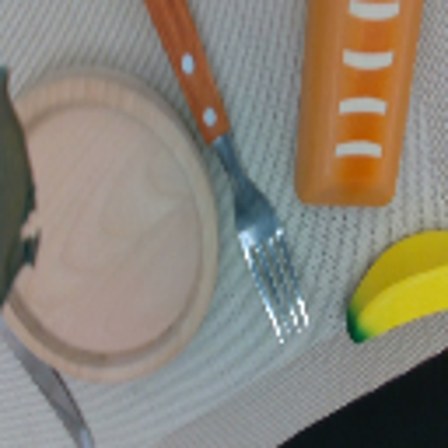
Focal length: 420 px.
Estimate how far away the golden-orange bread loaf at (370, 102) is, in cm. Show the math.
True size ≈ 4.8 cm
Endpoints: (301, 97), (409, 105)
Size in pixels = √((409 − 301)² + (105 − 97)²) = 108 px
Distance = focal length × true size / size in pixels = 420 × 4.8 / 108 = 18.7 cm
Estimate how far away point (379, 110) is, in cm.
19.1
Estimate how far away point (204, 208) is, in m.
0.215
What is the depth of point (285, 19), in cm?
20.5
